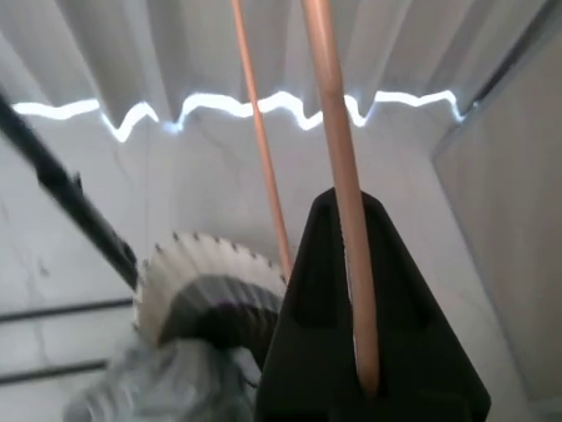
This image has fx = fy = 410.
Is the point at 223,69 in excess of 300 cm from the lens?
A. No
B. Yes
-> A.
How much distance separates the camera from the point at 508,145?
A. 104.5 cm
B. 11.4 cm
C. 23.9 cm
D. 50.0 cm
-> A.
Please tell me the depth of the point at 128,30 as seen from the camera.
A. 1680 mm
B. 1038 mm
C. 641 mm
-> B.
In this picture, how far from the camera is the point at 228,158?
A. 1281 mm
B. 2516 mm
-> A.
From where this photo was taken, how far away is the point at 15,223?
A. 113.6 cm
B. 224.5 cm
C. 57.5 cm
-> A.
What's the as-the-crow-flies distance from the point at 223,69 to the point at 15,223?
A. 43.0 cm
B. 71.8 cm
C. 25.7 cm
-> B.
